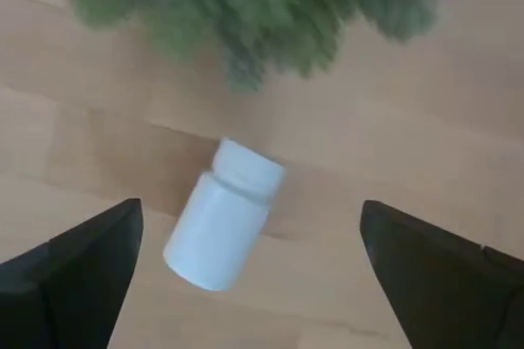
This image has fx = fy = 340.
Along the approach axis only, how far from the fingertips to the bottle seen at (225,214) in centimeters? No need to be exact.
5 cm
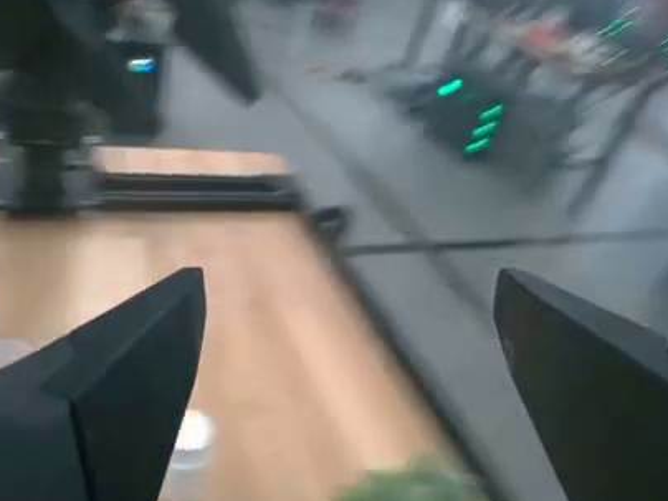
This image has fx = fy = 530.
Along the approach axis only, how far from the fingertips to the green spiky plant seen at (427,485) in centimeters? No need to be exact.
16 cm
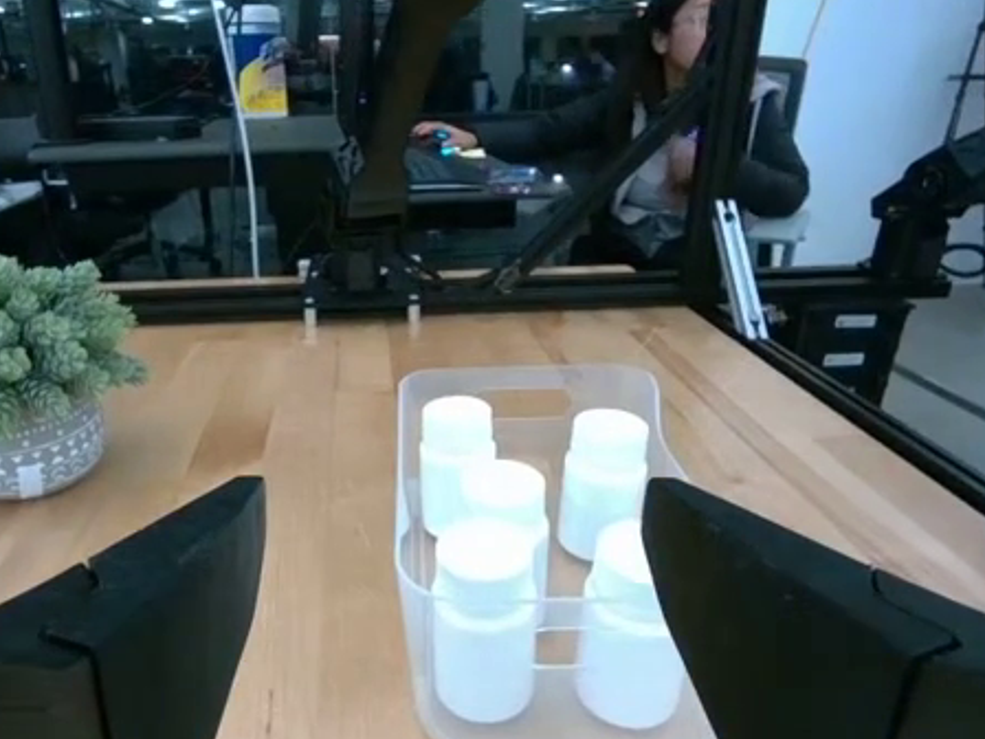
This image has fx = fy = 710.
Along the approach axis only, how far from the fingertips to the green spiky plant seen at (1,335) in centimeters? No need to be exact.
27 cm
